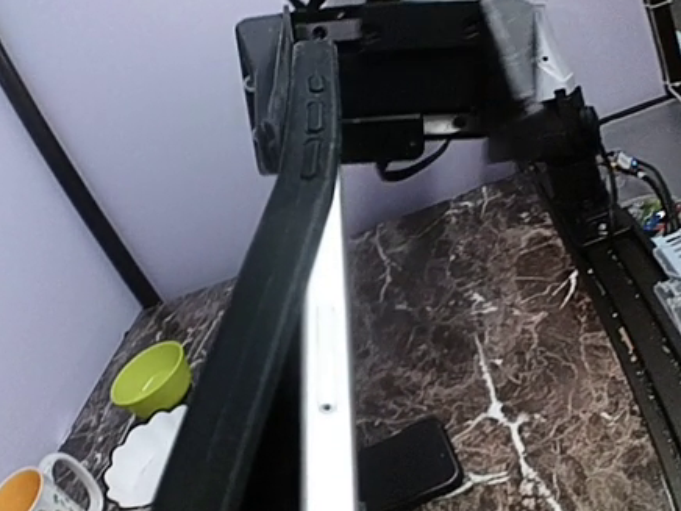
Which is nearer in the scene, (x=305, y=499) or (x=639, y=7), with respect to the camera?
(x=305, y=499)

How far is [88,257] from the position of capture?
90.9 centimetres

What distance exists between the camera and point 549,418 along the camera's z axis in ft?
1.276

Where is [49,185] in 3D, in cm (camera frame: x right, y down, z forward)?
(-52.5, -12.7, 86.5)

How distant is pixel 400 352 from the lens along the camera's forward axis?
0.543m

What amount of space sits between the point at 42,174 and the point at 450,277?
2.378 ft

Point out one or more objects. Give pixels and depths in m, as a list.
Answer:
- phone (328,405): 0.073 m

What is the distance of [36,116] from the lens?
835mm

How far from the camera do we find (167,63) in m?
0.788

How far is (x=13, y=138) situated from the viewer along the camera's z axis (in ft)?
2.640

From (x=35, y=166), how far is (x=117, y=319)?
32.1 cm

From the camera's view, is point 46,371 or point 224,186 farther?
point 224,186

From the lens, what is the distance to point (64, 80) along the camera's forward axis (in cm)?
81.3

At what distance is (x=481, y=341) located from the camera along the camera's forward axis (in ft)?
1.644

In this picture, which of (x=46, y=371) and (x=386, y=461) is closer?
(x=386, y=461)

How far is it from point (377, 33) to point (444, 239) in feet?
1.659

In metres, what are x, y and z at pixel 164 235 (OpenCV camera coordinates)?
(-0.327, -0.038, 0.962)

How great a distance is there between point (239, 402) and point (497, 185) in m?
0.729
